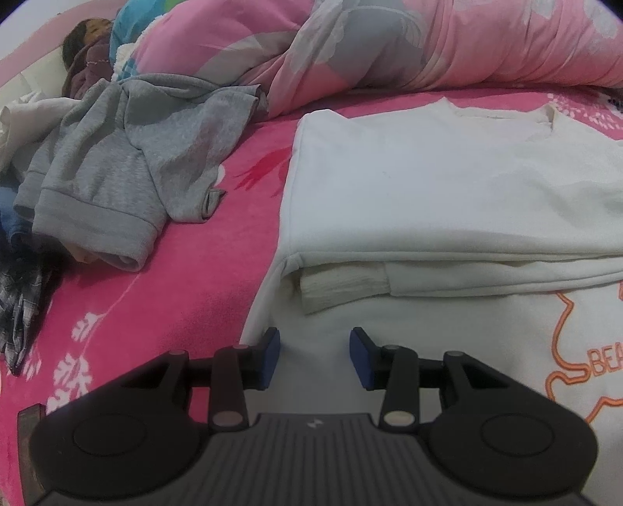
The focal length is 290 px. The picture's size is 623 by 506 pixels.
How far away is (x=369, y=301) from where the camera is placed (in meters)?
0.18

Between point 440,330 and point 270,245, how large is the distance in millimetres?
142

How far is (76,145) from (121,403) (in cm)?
31.1

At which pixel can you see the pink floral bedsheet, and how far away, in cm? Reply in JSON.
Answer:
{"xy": [218, 273], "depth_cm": 22.7}

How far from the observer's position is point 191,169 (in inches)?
11.65

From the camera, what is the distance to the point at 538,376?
132mm

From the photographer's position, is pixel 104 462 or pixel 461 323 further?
pixel 461 323

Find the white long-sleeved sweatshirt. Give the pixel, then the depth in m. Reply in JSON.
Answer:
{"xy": [448, 202], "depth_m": 0.191}

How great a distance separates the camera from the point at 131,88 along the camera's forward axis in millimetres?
257

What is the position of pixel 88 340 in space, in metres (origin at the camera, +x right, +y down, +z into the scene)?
(-0.211, 0.060, 0.212)

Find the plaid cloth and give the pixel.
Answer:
(20, 311)

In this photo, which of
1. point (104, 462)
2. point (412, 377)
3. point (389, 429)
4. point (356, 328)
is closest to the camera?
point (104, 462)

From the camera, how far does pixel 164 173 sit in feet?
0.89

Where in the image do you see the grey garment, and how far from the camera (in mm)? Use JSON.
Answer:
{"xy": [129, 171], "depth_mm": 251}

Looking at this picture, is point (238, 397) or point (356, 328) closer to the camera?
point (238, 397)

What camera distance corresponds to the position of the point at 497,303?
16.3 cm

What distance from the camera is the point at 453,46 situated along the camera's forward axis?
0.24m

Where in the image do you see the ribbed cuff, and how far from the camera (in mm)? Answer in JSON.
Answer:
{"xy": [343, 286], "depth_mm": 180}

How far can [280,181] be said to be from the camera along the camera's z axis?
27.6cm

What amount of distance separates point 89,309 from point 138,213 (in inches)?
4.40

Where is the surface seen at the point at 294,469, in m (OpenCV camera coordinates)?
(-0.004, 0.038, 0.048)

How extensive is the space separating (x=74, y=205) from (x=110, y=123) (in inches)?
5.42
